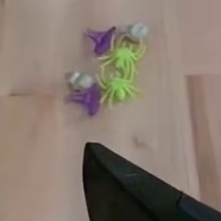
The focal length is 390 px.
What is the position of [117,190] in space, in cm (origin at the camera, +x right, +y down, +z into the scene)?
(0.1, 1.7, 8.5)

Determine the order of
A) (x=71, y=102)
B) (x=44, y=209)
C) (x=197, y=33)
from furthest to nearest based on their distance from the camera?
(x=197, y=33) > (x=71, y=102) > (x=44, y=209)

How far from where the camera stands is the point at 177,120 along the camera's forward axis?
0.27 metres

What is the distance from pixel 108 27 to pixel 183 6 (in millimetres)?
56

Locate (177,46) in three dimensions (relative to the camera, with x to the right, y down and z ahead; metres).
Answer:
(0.044, -0.045, 0.287)

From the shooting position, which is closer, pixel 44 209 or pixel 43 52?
pixel 44 209

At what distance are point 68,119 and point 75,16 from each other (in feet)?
0.28

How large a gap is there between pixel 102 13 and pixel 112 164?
221 millimetres

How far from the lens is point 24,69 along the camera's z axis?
27.8 cm

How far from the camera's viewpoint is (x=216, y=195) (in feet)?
0.82

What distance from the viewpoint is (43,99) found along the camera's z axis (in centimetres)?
27.0

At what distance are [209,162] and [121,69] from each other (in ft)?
0.27

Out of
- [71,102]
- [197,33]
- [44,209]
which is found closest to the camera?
[44,209]

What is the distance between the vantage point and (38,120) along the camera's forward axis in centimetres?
26.3

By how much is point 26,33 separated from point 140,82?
9.3 centimetres

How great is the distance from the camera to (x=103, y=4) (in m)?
0.30

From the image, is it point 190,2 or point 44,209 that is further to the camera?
point 190,2

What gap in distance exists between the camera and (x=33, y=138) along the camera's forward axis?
0.847ft

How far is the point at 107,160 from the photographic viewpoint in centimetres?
9.6

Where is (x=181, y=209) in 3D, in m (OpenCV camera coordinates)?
(0.012, 0.018, 0.075)

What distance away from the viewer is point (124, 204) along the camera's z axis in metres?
0.08

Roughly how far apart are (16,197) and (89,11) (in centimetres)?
15.0
